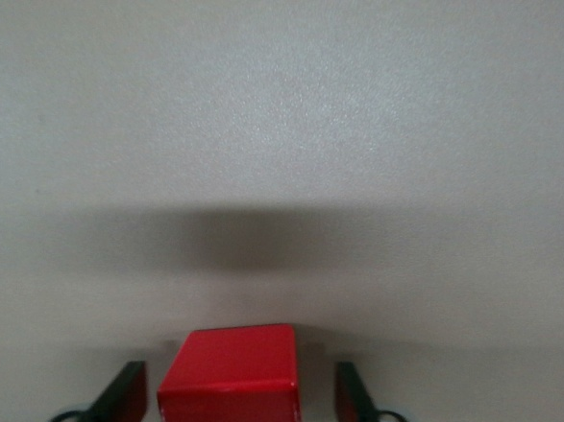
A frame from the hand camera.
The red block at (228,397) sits 3.5 centimetres from the gripper's fingertips.
